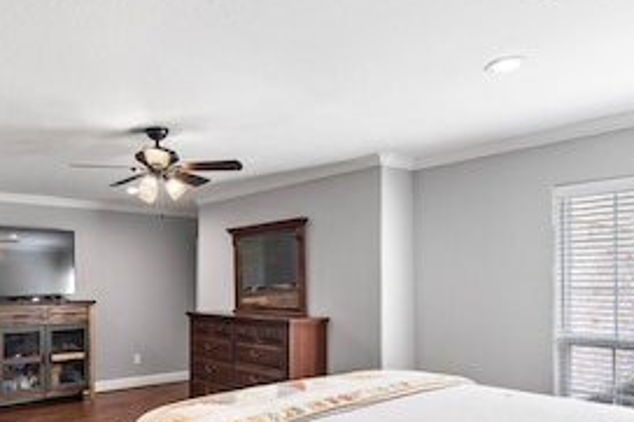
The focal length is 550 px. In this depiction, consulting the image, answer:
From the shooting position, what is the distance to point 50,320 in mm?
5602

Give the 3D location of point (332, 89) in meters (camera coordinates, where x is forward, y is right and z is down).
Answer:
(3.19, 0.05, -0.64)

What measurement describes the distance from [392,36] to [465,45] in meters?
0.37

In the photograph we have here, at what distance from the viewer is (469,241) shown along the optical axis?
4.62 meters

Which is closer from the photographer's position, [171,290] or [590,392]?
[590,392]

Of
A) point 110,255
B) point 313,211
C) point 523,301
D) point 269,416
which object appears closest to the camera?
point 269,416

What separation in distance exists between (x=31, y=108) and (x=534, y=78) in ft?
9.23

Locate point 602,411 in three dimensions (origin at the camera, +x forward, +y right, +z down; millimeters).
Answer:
(2643, 1284, 946)

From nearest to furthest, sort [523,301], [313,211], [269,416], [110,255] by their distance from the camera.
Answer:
[269,416] < [523,301] < [313,211] < [110,255]

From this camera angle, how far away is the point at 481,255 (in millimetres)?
4533

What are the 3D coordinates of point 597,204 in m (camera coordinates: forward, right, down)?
(4.06, 1.84, 0.00)

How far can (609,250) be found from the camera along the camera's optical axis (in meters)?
3.97

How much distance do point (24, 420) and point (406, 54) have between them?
4780mm

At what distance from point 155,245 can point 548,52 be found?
5598 millimetres

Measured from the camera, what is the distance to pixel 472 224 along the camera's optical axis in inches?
182

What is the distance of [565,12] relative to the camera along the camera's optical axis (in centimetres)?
246

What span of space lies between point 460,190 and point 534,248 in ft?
2.54

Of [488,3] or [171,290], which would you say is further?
[171,290]

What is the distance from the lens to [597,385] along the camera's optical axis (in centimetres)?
394

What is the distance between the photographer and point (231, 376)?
5.31m

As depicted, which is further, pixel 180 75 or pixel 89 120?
pixel 89 120

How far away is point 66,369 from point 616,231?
17.5 feet

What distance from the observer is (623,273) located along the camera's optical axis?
3892mm
